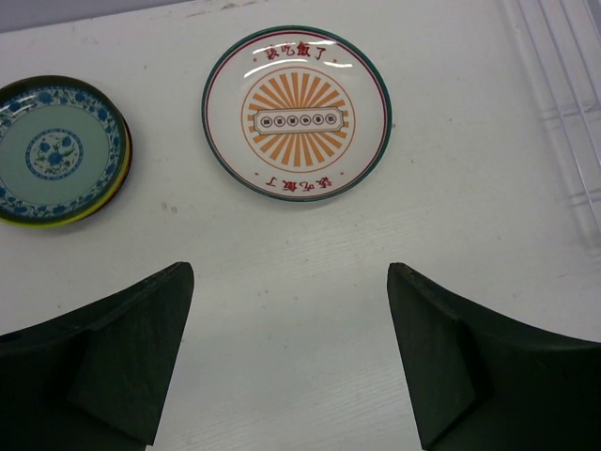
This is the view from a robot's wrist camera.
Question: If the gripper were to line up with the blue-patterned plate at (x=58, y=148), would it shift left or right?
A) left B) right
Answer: A

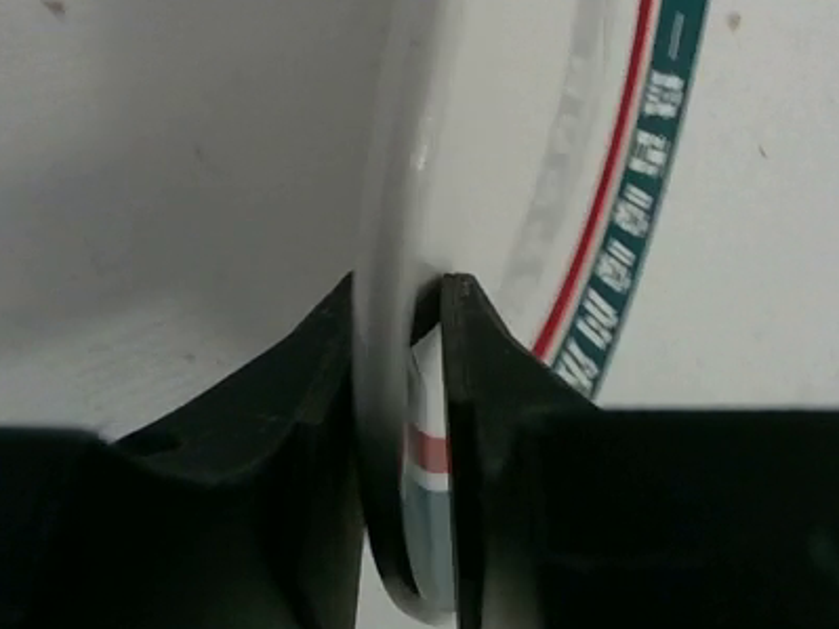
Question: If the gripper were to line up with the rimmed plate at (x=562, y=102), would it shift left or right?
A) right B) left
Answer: A

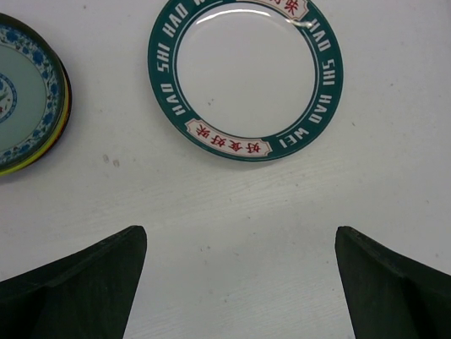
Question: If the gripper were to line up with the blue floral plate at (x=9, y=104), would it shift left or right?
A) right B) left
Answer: B

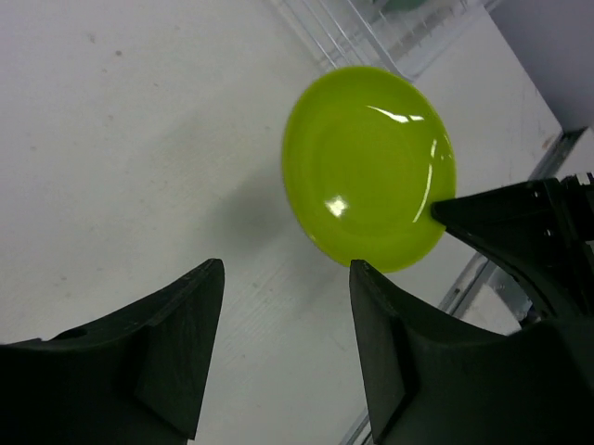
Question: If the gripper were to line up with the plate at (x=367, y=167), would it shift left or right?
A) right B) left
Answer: A

